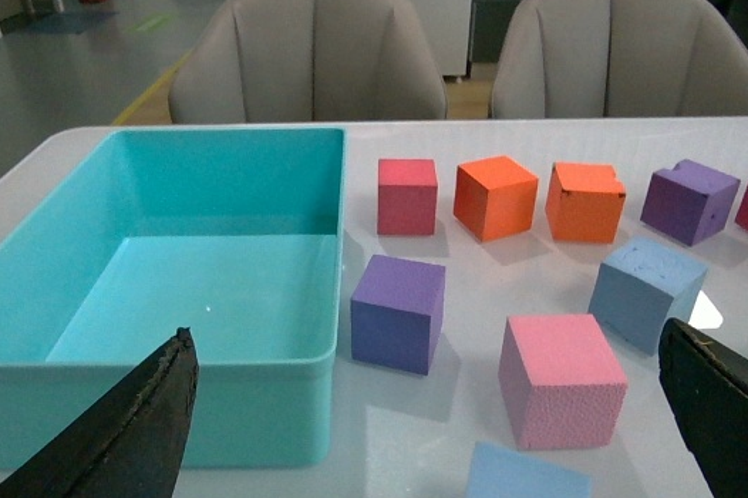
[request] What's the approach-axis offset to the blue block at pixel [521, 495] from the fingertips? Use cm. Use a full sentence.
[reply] The approach depth from the fingertips to the blue block at pixel [521, 495] is about 9cm.
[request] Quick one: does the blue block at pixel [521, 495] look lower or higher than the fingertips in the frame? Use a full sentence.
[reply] The blue block at pixel [521, 495] is lower in the frame.
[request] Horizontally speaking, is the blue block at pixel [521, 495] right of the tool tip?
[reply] Yep.
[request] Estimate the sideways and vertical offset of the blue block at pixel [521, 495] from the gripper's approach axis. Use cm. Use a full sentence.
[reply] The sideways and vertical offset from the gripper's axis to the blue block at pixel [521, 495] is 7cm to the right and 19cm down.
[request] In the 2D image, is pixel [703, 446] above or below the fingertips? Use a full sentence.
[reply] In the 2D image, pixel [703, 446] is below the fingertips.
